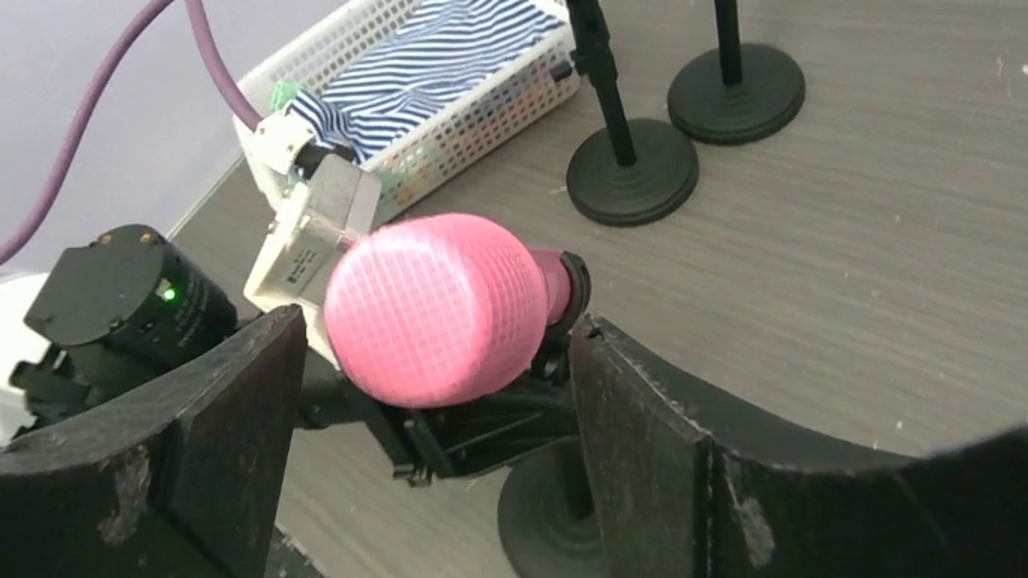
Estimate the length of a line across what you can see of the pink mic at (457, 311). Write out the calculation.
Real span ≈ 3.6 cm
Edges: (439, 216), (475, 399)
Span in pixels = √((475 - 439)² + (399 - 216)²) = 187 px
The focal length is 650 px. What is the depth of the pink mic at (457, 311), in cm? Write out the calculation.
Distance = focal length · real span / span in pixels = 650 · 3.6 / 187 = 12.5 cm
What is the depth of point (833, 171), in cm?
49.3
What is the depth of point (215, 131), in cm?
87.9
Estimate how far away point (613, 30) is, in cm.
68.1
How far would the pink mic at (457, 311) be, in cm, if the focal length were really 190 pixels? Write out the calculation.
Distance = focal length · real span / span in pixels = 190 · 3.6 / 187 = 3.7 cm
